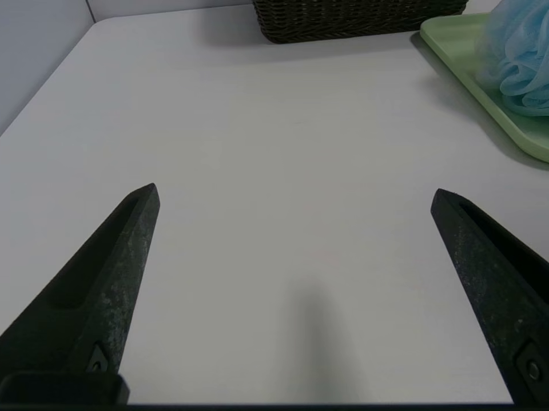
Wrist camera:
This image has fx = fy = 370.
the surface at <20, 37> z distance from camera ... 0.379 m.
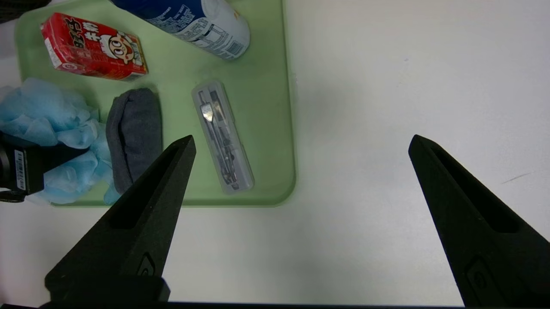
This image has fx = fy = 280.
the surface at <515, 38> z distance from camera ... 0.241 m.
